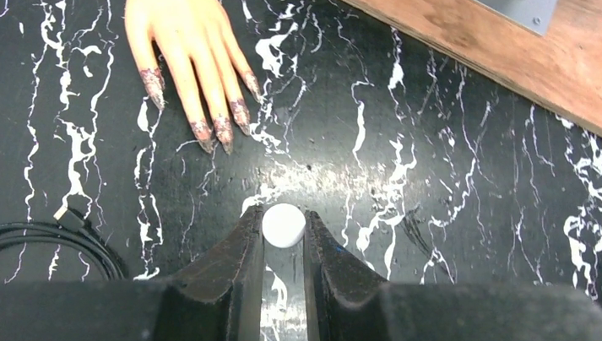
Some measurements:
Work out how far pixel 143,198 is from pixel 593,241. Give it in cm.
~43.6 centimetres
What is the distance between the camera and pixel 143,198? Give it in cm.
~30.8 centimetres
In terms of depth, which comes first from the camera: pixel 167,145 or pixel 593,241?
Pixel 167,145
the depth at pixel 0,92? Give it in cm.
~30.0 centimetres
